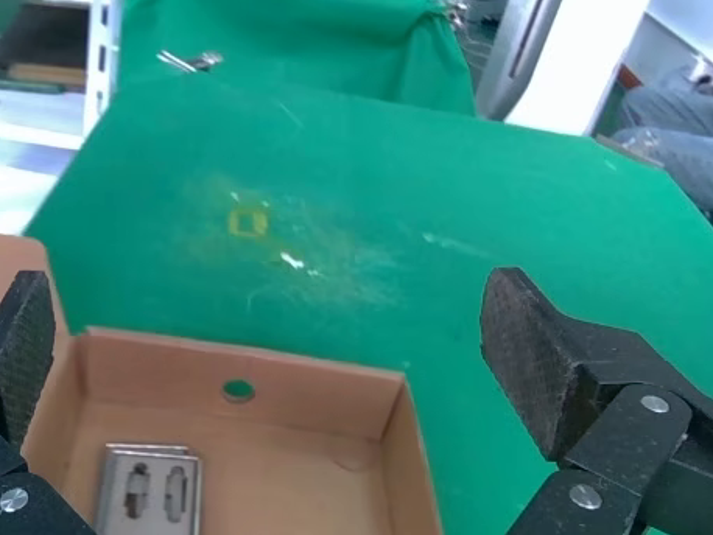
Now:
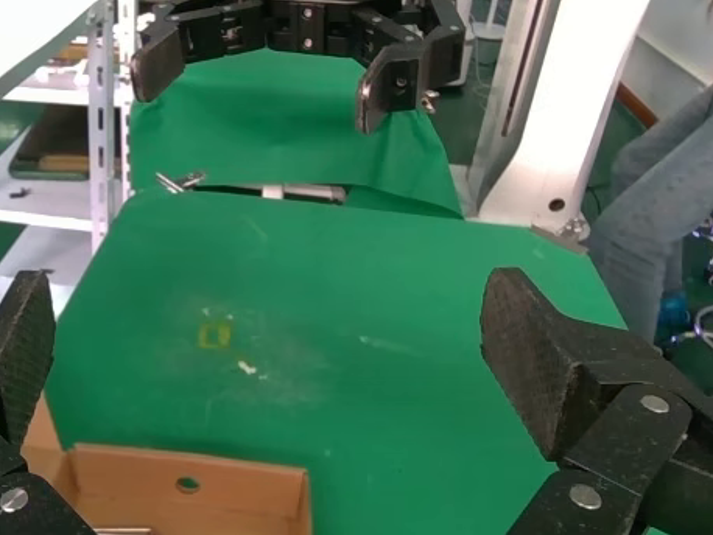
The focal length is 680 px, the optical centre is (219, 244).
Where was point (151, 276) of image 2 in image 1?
[165, 153]
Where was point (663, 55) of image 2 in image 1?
[660, 22]
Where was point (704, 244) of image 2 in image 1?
hidden
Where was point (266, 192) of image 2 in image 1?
hidden
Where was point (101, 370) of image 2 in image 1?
[109, 253]
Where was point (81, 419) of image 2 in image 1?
[89, 304]
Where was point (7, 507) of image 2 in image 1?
on the gripper
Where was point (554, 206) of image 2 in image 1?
hidden
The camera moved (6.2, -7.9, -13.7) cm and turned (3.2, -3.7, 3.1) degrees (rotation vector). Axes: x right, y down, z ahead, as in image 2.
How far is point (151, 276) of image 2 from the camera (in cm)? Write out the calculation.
In image 1: (165, 153)
Lens distortion: small
Corrected for the turn = (165, 153) rotated by (-3.2, 3.7, -3.1) degrees = (205, 193)
Shift in y = 193 − 276 = -83 px
Pixels from centre = 193 − 244 = -51 px
Depth = (focal length × move down − pixels from centre × move ahead) / shift = (680 × (-7.9) − (-51) × (-13.7)) / (-83) = (-5372 − 698.7) / (-83) = -6070.7 / (-83) = 73.1 cm
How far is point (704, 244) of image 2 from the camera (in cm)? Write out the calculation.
In image 1: hidden, so can't triangulate
Estimated depth ≈ 235.2 cm
